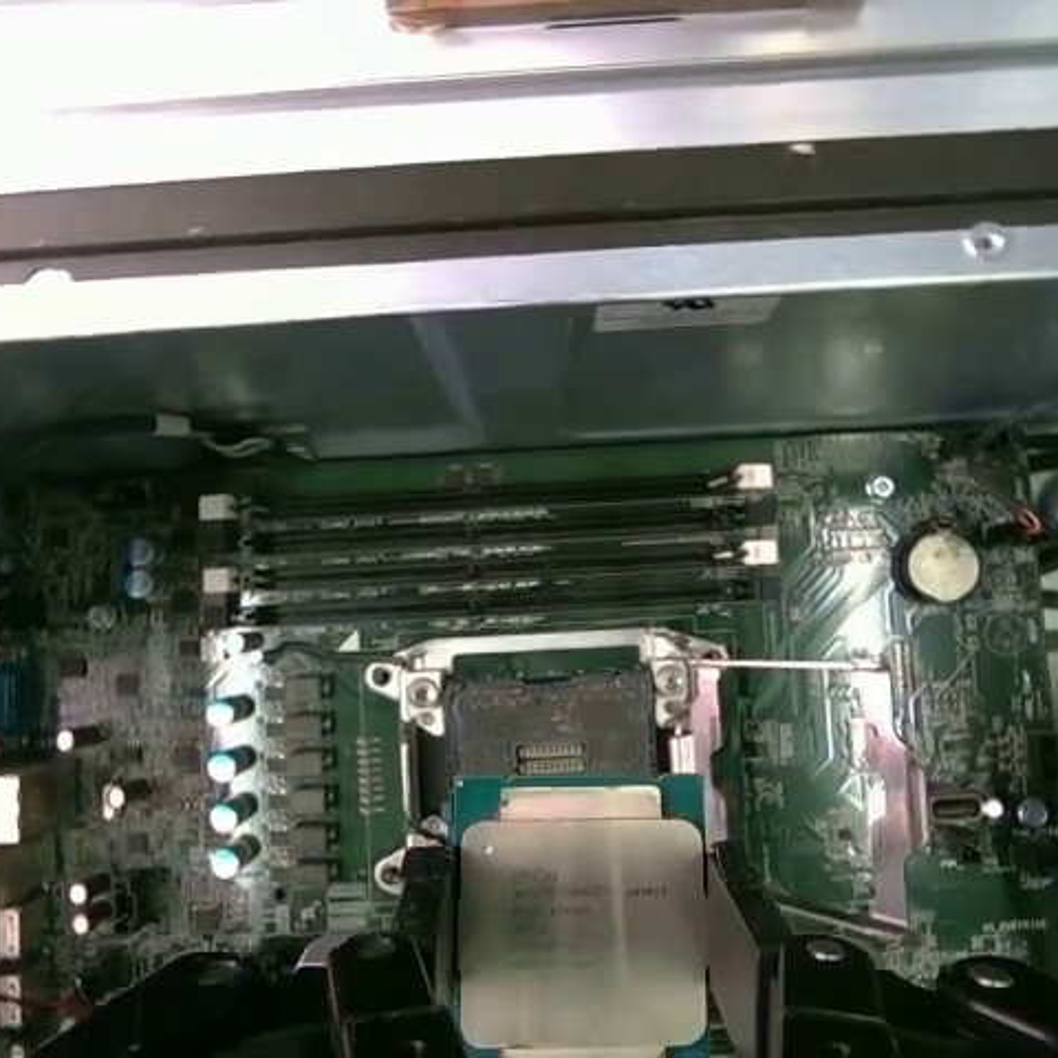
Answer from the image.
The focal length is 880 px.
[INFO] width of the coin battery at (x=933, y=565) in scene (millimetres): 24
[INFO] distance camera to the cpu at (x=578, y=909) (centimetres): 15.1
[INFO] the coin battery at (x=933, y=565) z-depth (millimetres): 245
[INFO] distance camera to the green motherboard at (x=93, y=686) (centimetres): 25.3
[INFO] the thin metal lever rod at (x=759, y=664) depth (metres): 0.247
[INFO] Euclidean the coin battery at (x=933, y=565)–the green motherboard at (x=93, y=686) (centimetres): 24.3
